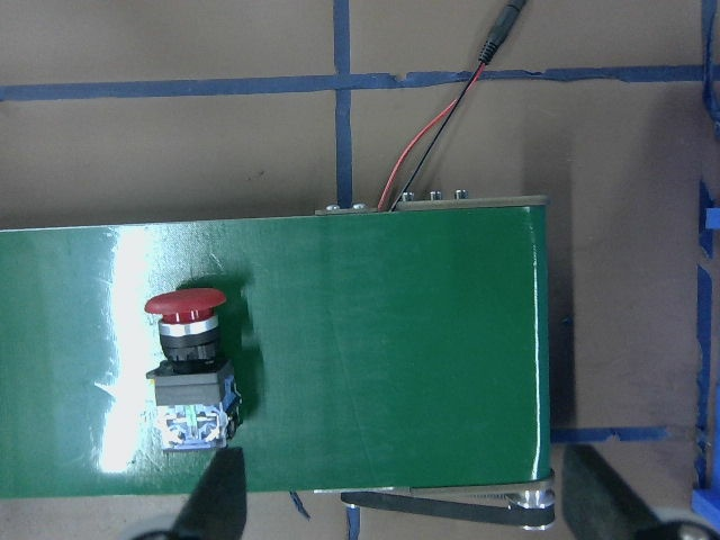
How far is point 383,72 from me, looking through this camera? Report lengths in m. 0.342 m
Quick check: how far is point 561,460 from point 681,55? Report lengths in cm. 28.0 cm
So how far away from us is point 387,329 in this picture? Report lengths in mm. 284 mm
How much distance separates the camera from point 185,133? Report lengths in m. 0.347 m
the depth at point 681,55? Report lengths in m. 0.338 m
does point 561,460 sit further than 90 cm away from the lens no
